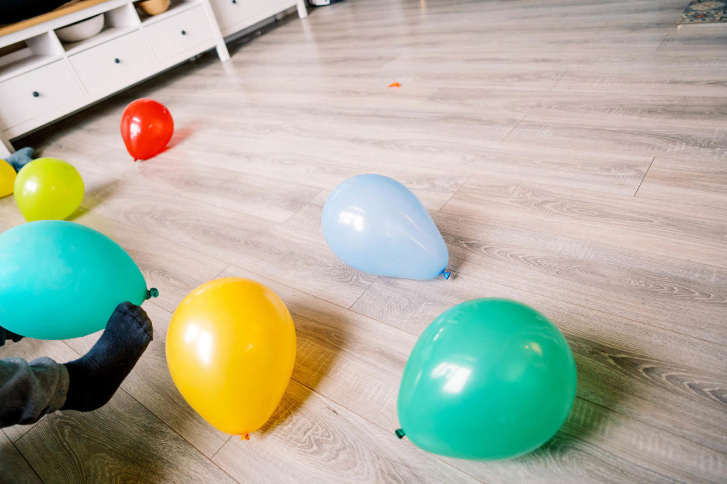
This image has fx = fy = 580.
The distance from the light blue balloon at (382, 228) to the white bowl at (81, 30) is 6.6 feet.
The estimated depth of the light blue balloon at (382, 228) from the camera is 3.8 feet.
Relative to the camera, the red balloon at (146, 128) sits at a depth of 6.5 feet.
